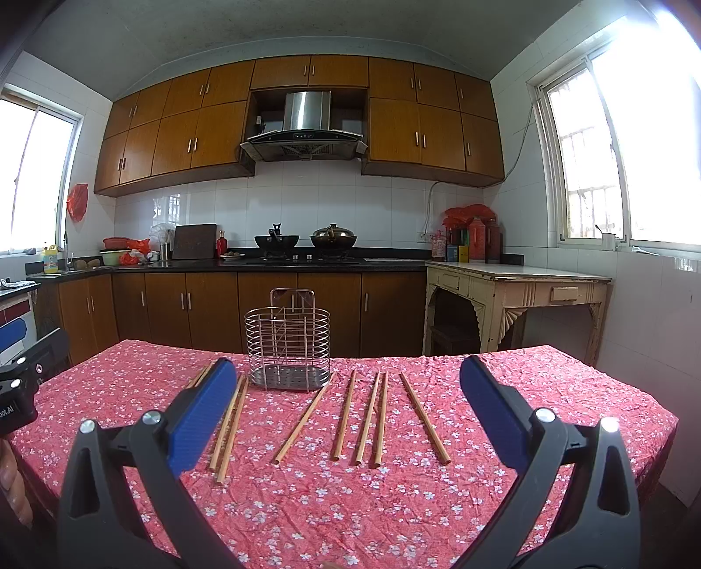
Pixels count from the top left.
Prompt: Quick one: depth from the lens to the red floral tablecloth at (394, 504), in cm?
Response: 20.0 centimetres

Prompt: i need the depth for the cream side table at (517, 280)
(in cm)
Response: 80.1 centimetres

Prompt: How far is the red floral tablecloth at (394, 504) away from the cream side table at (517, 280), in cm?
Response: 83.8 centimetres

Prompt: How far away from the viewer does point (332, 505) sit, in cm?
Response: 19.8 centimetres

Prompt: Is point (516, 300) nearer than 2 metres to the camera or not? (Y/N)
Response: Y

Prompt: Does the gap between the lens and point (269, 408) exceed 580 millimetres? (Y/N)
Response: N

